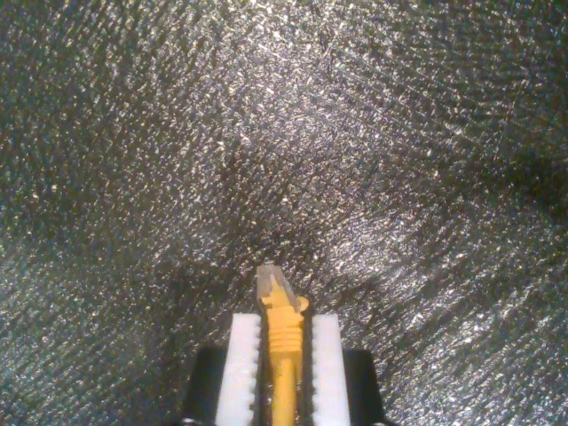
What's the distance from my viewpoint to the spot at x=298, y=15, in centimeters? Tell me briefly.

Roughly 28 cm.

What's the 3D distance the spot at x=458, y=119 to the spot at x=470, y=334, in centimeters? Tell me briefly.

Somewhere around 11 cm.

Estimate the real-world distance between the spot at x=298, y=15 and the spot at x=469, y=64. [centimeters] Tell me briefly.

roughly 9 cm

